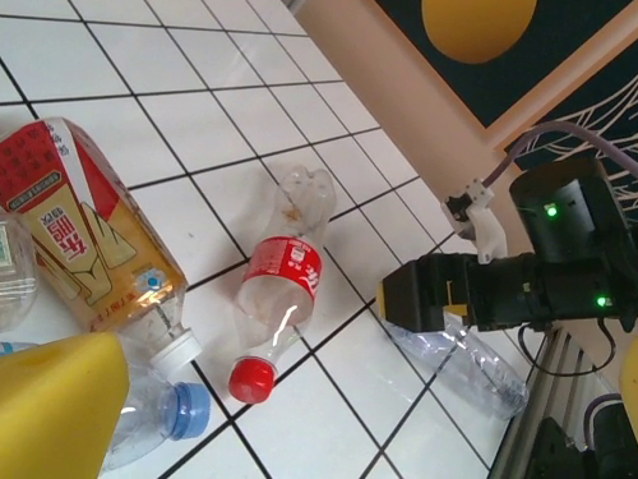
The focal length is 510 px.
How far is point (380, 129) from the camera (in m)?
0.81
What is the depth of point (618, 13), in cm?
67.5
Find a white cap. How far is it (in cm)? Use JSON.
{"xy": [185, 348], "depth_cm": 32.0}
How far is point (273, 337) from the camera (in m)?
0.37
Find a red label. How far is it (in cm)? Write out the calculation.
Pixel: (290, 258)
Edges: (252, 254), (320, 272)
Apparent size = √((320 − 252)² + (272 − 254)²) = 70 px
Actual size ≈ 5.8 cm
Depth = focal length × actual size ÷ apparent size = 510 × 5.8 ÷ 70 = 42.3 cm
